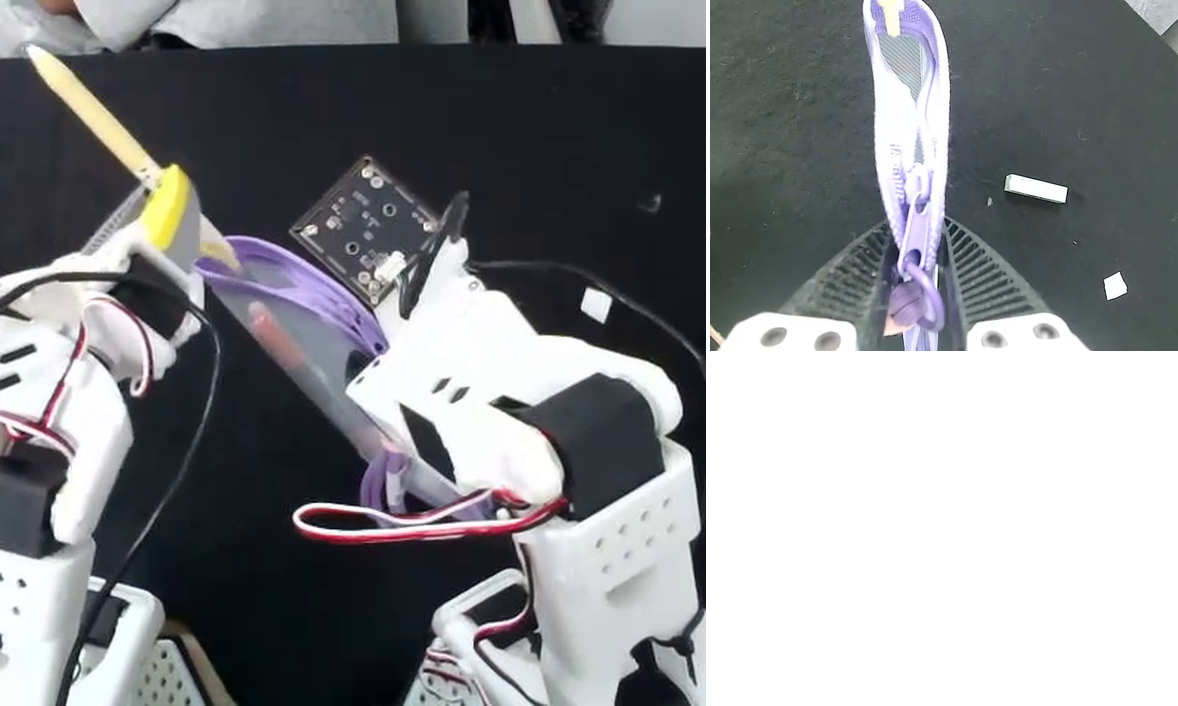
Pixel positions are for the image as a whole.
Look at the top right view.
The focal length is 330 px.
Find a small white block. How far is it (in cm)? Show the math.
Pixel: (1037, 187)
Endpoints: (1005, 181), (1067, 195)
Apparent span = √((1067 − 1005)² + (195 − 181)²) = 64 px
Actual span ≈ 6.3 cm
Distance from the camera = focal length × actual span ÷ apparent span = 330 × 6.3 ÷ 64 = 32.5 cm
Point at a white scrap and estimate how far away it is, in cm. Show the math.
Pixel: (1113, 286)
Endpoints: (1109, 276), (1119, 297)
Apparent span = √((1119 − 1109)² + (297 − 276)²) = 23 px
Actual span ≈ 2.2 cm
Distance from the camera = focal length × actual span ÷ apparent span = 330 × 2.2 ÷ 23 = 31.6 cm
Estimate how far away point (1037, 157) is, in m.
0.342
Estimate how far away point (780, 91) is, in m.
0.311
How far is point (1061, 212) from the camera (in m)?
0.336
